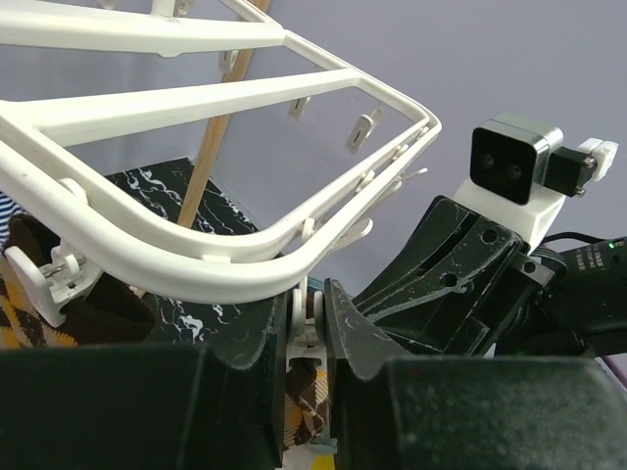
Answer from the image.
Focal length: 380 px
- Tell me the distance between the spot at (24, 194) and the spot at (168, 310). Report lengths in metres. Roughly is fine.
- I get 0.56 m.
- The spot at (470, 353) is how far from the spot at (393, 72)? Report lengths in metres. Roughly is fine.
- About 0.54 m.
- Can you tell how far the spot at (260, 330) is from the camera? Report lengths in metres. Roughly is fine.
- It's about 0.09 m away.
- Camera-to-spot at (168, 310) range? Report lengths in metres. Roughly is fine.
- Maybe 0.62 m.
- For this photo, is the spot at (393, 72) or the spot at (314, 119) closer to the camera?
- It looks like the spot at (393, 72) is nearer.
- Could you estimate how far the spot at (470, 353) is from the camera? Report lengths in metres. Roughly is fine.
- It's 0.21 m away.
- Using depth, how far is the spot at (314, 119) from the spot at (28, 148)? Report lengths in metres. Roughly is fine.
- roughly 0.66 m
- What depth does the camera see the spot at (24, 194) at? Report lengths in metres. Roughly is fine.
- It's roughly 0.10 m from the lens.
